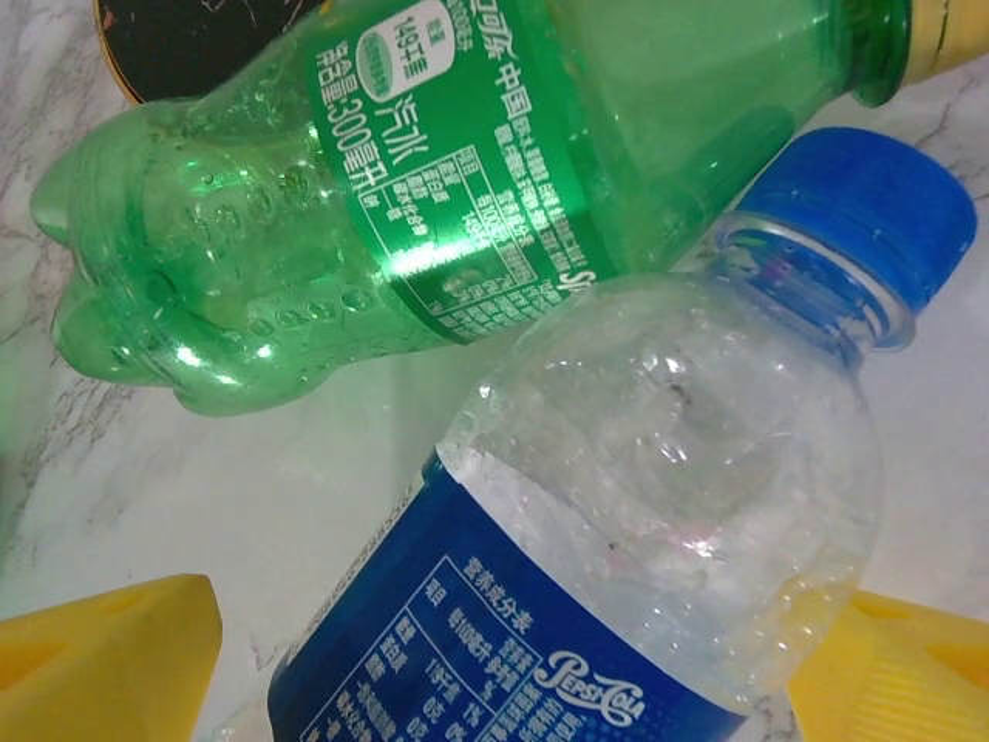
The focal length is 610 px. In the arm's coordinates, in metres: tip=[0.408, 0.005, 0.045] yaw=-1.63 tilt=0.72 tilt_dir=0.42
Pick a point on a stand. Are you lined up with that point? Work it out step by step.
Stand: pixel (193, 40)
Spot straight below the gripper: (498, 610)
Gap right in the image ≈ -0.088 m
Gap up in the image ≈ 0.133 m
Image right, in the arm's axes = (cos(yaw), sin(yaw)) = (cos(-1.63), sin(-1.63)) = (-0.059, -0.998)
Image up, in the arm's axes = (-sin(yaw), cos(yaw)) = (0.998, -0.059)
Move = gap right × image right + gap up × image up = -0.088 × (-0.059, -0.998) + 0.133 × (0.998, -0.059) = (0.138, 0.080) m
New position = tip + move = (0.408, 0.005) + (0.138, 0.080) = (0.546, 0.085) m
Distance to move = √(0.138² + 0.080²) = 0.160 m
Lined up (within 0.02 m)? 0.160 ≥ 0.02, so no
